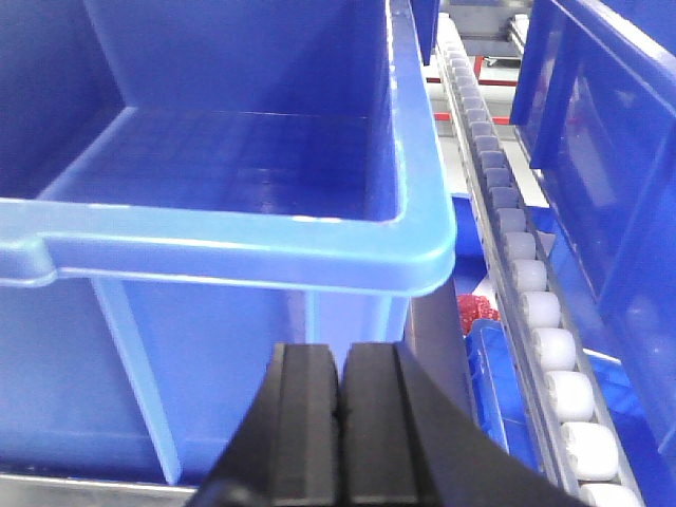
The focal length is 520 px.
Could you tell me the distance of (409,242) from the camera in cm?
15.3

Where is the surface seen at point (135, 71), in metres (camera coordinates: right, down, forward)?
(-0.231, -0.186, 0.595)

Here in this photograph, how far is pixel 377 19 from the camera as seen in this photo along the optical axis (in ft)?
1.791

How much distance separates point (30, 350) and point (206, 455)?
0.091 metres

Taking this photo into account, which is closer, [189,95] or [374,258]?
[374,258]

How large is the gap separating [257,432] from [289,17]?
53.9cm

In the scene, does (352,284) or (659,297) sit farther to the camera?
(659,297)

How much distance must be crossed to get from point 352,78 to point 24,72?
1.050ft

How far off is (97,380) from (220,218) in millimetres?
97

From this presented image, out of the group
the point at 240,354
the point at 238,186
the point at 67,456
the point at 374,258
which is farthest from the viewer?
the point at 238,186

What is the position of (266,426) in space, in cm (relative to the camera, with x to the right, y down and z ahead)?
(-1.2, 3.0, 8.3)

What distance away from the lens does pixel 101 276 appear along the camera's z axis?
15.8 cm

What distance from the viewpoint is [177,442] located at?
0.235 m

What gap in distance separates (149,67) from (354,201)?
0.985ft

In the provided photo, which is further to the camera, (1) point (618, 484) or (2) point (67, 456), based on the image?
(1) point (618, 484)

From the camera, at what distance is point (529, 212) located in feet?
1.626

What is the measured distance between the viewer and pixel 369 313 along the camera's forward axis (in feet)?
0.577

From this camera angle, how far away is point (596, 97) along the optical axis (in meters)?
0.391

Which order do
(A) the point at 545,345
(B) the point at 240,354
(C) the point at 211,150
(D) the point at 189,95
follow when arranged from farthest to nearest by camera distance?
(D) the point at 189,95, (C) the point at 211,150, (A) the point at 545,345, (B) the point at 240,354

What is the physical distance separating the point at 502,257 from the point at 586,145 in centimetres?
11.1

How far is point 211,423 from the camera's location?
0.738 ft

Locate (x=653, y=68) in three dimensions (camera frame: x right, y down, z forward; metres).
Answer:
(0.169, -0.090, 0.284)

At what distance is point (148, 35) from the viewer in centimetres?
57.1
